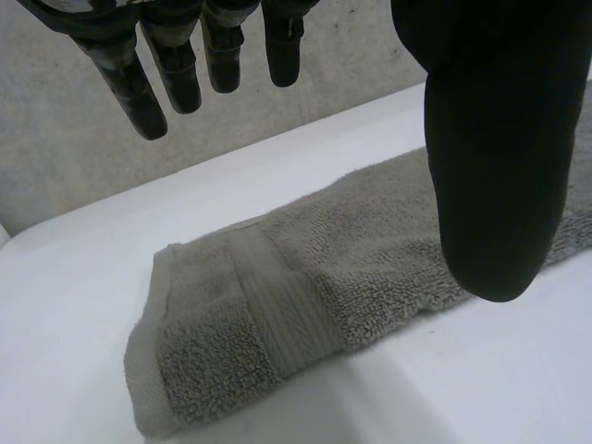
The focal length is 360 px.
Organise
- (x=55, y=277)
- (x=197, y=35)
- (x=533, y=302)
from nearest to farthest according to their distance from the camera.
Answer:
(x=533, y=302) → (x=55, y=277) → (x=197, y=35)

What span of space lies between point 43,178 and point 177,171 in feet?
0.713

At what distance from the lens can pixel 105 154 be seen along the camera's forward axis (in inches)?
24.55

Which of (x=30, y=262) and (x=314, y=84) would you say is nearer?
(x=30, y=262)

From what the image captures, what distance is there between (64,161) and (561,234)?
69.3cm

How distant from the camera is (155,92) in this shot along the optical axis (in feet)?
2.006

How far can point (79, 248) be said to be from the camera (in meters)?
0.512

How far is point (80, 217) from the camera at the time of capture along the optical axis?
1.967ft

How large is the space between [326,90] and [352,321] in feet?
1.818

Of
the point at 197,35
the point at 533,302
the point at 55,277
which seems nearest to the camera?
the point at 533,302

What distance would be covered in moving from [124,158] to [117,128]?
0.053 meters

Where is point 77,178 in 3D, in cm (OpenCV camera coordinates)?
(-37.9, -8.0, 62.3)

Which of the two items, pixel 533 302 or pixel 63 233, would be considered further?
pixel 63 233

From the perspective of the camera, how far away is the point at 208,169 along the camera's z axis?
0.638m

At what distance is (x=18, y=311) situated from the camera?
412 mm

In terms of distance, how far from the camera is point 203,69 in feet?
2.034

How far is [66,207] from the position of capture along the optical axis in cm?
63.2

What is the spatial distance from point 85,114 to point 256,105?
0.944 feet

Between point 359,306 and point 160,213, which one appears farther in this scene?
point 160,213

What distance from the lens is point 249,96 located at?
2.180 ft

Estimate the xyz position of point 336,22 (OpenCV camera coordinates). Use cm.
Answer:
(7.3, -37.4, 66.6)

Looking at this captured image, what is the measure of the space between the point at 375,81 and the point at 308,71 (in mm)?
145

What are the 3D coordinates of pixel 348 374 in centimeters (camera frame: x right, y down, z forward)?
(3.5, 10.1, 24.5)
